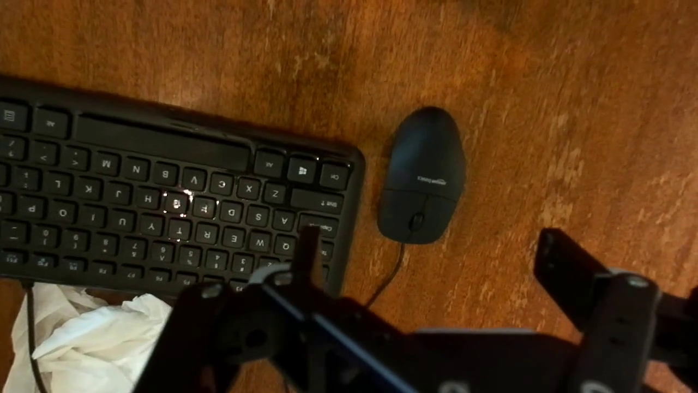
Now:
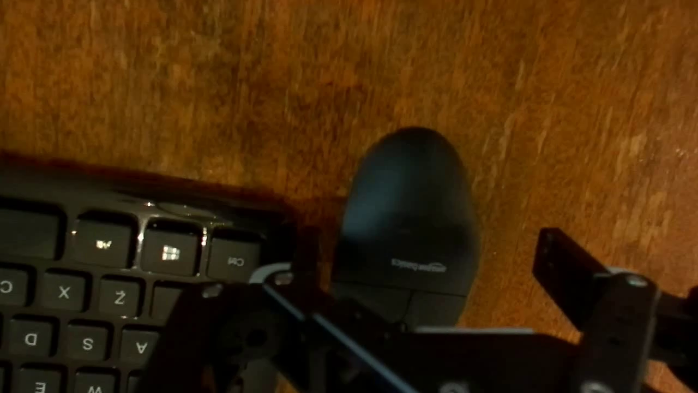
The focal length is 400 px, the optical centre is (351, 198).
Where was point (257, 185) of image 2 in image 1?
[343, 137]
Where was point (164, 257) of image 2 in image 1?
[300, 173]
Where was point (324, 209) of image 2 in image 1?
[379, 152]
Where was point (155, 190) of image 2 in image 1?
[293, 137]
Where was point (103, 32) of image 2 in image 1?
[271, 53]
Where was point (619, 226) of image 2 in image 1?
[551, 169]
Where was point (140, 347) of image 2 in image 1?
[284, 220]
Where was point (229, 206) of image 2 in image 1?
[331, 147]
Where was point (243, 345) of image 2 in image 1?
on the gripper
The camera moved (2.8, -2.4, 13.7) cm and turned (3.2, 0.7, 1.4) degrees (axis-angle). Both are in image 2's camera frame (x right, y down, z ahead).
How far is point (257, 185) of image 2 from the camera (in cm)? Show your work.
In image 1: (343, 137)
Lens distortion: small
Corrected for the turn = (343, 137) rotated by (-3.2, -0.7, -1.4) degrees = (337, 160)
Parallax in x = 337 − 257 = 80 px
Pixels from centre = 337 − 351 = -14 px
Depth = (focal length × move right − pixels from centre × move ahead) ÷ parallax = (400 × 2.8 − (-14) × 13.7) ÷ 80 = (1120 − (-191.8)) ÷ 80 = 1311.8 ÷ 80 = 16.4 cm
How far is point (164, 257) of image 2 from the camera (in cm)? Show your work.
In image 1: (300, 173)
Lens distortion: small
Corrected for the turn = (300, 173) rotated by (-3.2, -0.7, -1.4) degrees = (295, 197)
Parallax in x = 295 − 164 = 131 px
Pixels from centre = 295 − 351 = -56 px
Depth = (focal length × move right − pixels from centre × move ahead) ÷ parallax = (400 × 2.8 − (-56) × 13.7) ÷ 131 = (1120 − (-767.2)) ÷ 131 = 1887.2 ÷ 131 = 14.4 cm
